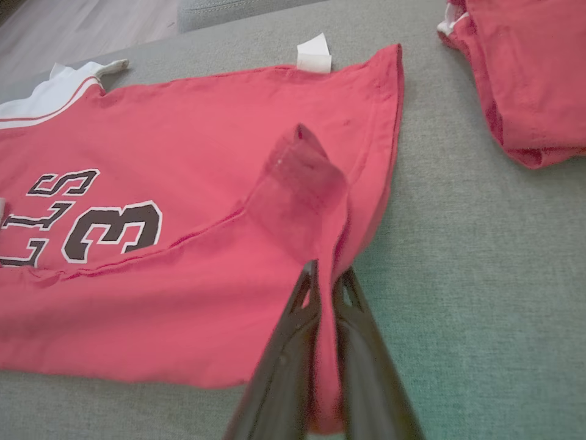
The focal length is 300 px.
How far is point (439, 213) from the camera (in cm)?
16.8
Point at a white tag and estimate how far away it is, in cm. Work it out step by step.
Position in the image: (315, 58)
Endpoints: (298, 53), (329, 53)
Size in the image = 329 - 298 = 31 px
Actual size ≈ 2.6 cm
Distance = focal length * actual size / size in the image = 300 * 2.6 / 31 = 25.2 cm
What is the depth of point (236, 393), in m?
0.15
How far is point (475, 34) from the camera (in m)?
0.18
